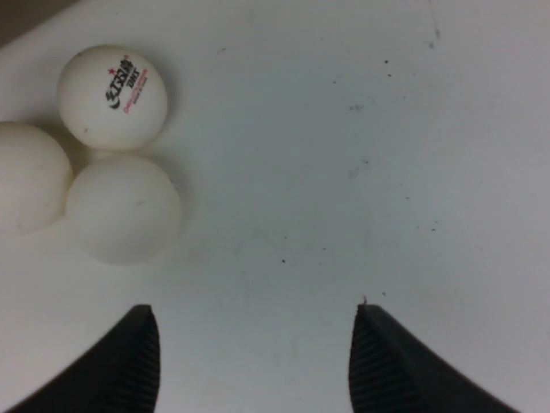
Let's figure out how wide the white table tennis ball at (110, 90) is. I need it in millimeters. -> The white table tennis ball at (110, 90): about 40 mm.
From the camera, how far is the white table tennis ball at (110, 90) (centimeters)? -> Maybe 18.3 cm.
